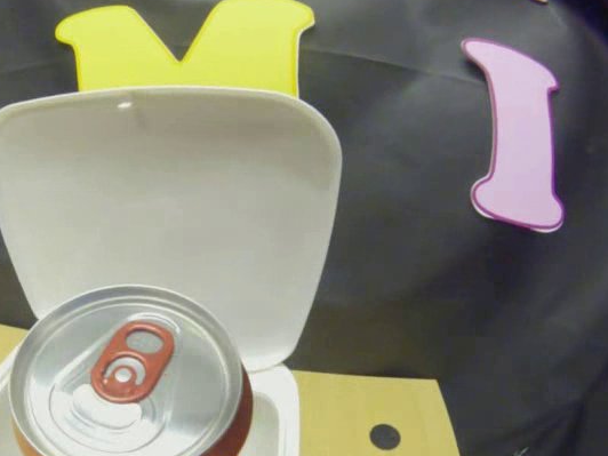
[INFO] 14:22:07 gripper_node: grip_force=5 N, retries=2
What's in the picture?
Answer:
A drink can sits in an open white container, with yellow and purple letter-like cutouts on a black, wrinkled surface and a piece of tan board below.
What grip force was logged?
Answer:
5 N
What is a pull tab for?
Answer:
It is used to open a drink can.
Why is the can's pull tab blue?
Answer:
It isn't blue; it's reddish-orange.
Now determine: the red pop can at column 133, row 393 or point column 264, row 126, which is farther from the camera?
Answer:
point column 264, row 126
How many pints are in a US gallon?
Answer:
There are 8 US pints in a US gallon.
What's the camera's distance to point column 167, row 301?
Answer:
10.6 centimeters
